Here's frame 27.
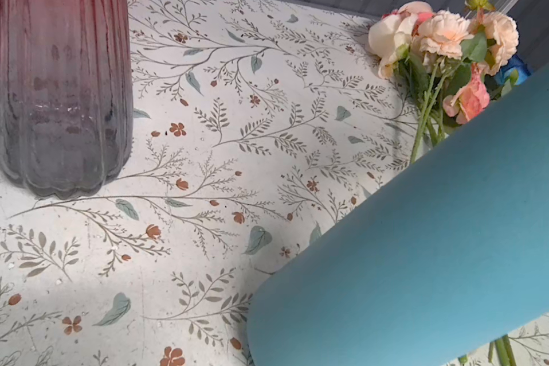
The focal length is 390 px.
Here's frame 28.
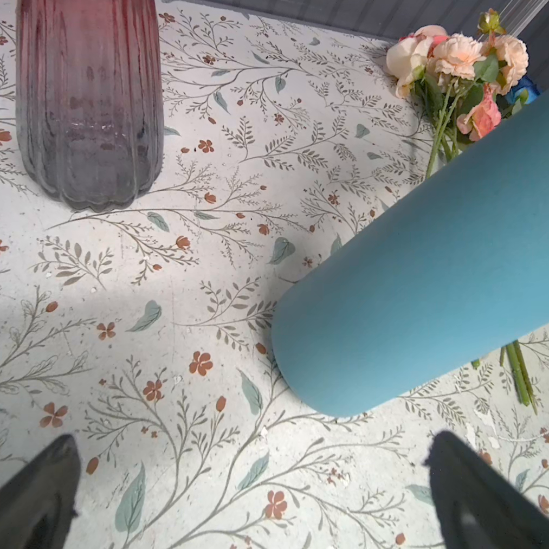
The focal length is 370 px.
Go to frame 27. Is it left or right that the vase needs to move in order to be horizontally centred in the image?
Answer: Right
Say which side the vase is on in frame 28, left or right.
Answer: Left
